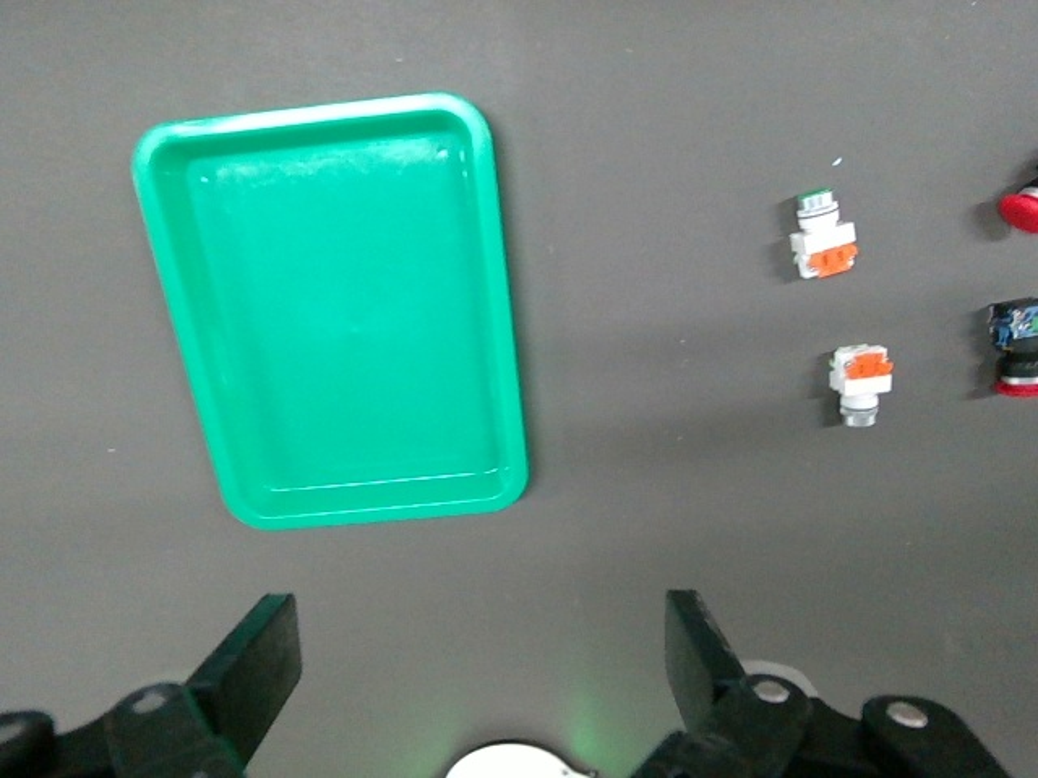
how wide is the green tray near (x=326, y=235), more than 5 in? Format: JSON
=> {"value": true}
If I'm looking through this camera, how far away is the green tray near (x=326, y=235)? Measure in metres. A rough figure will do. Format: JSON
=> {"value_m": 0.49}
